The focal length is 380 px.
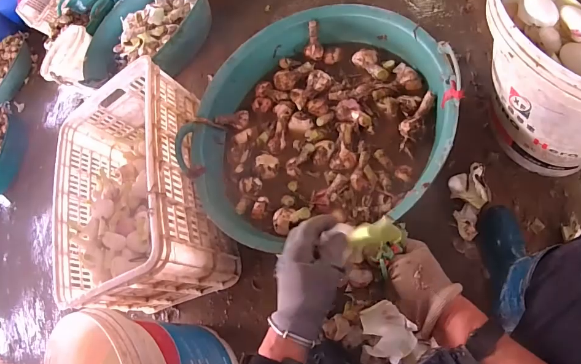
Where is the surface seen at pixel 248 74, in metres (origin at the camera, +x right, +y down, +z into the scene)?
(-0.096, -0.250, 0.852)

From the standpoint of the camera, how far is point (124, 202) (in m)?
0.86

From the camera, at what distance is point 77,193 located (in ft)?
2.87

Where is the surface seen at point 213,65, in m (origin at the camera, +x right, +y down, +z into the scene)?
(-0.237, -0.369, 1.125)

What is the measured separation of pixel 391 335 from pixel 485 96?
54.8 cm

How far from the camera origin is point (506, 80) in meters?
0.51

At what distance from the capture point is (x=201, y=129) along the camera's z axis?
825 mm

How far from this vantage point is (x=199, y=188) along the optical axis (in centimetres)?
78.1

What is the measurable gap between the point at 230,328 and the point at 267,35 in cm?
67.5

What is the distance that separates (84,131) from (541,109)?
1.06 metres

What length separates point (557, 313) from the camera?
0.890ft

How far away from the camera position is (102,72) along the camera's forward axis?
3.776 ft

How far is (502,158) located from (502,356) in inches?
20.69

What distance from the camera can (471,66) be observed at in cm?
77.4

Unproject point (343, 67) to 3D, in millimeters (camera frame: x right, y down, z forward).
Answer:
(111, -253, 797)

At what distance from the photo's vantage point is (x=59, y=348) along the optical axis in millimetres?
602
